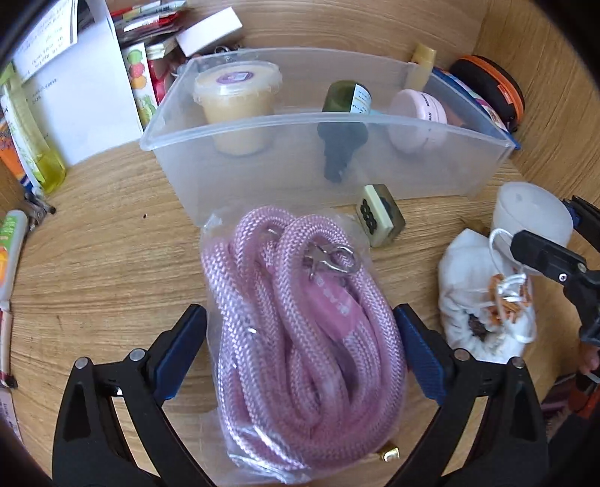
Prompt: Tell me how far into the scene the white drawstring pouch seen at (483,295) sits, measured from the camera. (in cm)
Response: Around 9.2 centimeters.

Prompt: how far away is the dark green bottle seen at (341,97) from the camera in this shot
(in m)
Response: I'd say 0.156 meters.

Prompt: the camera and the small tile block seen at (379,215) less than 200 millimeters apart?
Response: Yes.

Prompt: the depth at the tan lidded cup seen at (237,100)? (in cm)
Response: Roughly 12.7 centimeters.

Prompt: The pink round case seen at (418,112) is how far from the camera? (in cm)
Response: About 14.7 centimeters.

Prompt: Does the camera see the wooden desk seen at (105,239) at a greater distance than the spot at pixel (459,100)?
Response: No.

